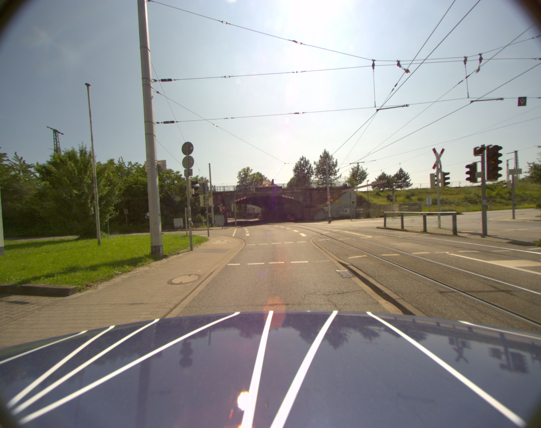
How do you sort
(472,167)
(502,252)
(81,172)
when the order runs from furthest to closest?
(81,172) > (472,167) > (502,252)

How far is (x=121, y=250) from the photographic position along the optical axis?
7.79 metres

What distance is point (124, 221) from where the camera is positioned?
24914 millimetres

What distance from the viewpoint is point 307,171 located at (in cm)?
4191

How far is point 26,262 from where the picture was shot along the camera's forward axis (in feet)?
19.3

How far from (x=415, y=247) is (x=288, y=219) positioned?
81.1 ft

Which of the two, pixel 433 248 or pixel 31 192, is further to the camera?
pixel 31 192

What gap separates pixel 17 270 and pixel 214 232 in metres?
15.3

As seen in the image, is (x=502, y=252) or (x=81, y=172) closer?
(x=502, y=252)

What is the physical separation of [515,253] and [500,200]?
52.0 meters

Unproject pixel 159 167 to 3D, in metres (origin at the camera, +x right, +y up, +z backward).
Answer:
(-4.09, 1.76, -6.94)

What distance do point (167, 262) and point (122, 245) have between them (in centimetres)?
494

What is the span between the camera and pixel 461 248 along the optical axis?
22.5ft

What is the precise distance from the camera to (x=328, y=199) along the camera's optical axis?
113 feet

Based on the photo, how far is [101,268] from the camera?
5.36m

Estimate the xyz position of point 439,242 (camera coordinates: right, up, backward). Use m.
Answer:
(7.18, -1.13, -8.10)

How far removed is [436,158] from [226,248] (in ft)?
40.6

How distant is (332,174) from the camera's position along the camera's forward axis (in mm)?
38655

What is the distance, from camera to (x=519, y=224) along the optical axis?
1221 centimetres

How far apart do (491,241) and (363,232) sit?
6233 mm

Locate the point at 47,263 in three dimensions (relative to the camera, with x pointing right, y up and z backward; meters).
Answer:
(-6.77, -1.43, -5.74)

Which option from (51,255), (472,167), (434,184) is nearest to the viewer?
(51,255)

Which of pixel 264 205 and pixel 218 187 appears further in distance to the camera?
pixel 264 205
